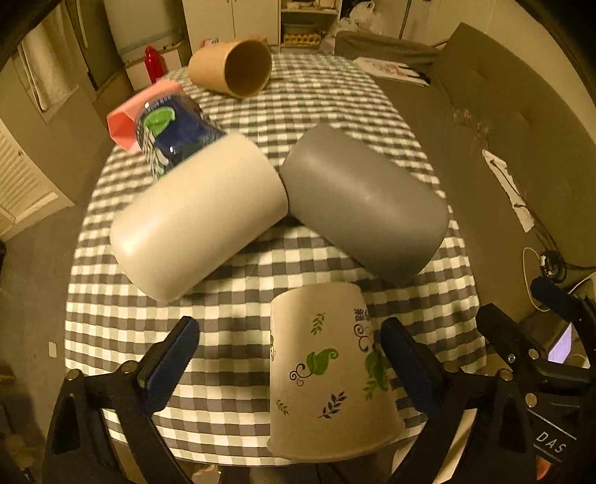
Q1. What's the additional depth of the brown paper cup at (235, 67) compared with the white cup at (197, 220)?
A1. About 13.8 centimeters

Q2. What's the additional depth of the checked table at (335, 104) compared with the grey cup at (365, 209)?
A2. About 12.6 centimeters

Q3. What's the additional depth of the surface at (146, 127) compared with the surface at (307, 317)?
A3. About 4.1 centimeters

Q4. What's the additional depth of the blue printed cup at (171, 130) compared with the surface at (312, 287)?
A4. About 2.6 centimeters

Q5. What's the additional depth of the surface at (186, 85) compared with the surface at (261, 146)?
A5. About 6.5 centimeters

